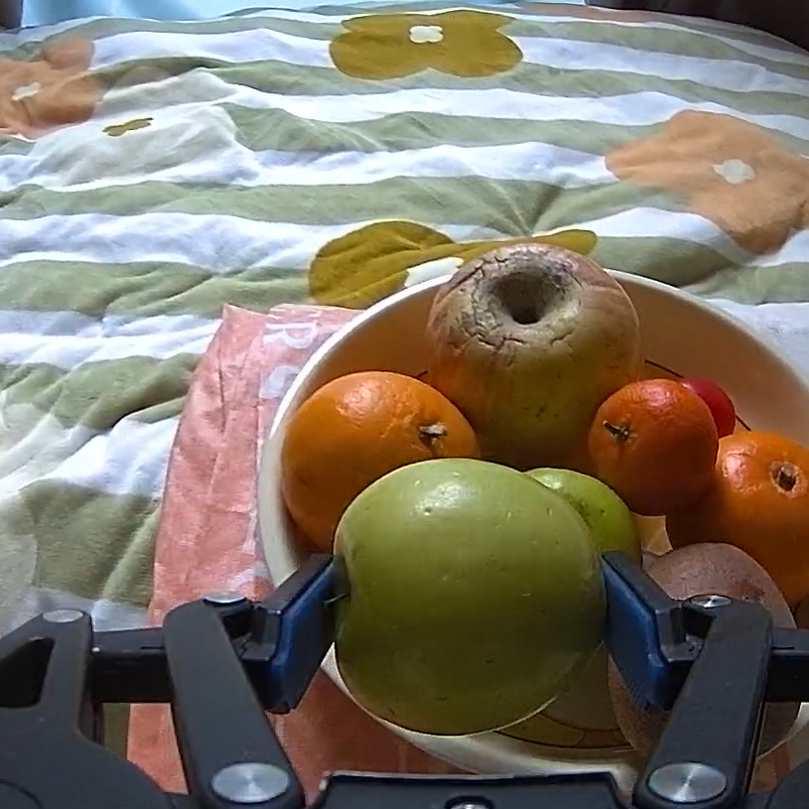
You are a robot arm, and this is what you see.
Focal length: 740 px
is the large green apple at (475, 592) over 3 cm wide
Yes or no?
yes
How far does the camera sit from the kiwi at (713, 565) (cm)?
17.7 cm
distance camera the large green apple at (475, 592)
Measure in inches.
4.6 in
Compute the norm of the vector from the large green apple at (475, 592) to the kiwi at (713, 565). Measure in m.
0.087 m
